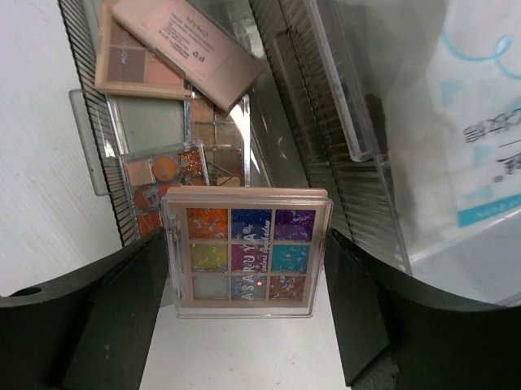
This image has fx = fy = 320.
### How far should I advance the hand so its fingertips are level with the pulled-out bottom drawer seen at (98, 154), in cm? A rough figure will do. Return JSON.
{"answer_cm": 7}

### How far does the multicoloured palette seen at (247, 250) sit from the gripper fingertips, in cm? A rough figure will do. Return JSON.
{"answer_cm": 1}

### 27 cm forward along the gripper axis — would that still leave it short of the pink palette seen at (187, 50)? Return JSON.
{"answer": false}

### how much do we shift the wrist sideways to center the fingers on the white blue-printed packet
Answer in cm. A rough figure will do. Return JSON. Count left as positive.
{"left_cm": -8}

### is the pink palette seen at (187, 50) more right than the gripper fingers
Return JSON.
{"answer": false}

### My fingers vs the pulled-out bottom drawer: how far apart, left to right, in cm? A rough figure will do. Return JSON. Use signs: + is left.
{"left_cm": 10}

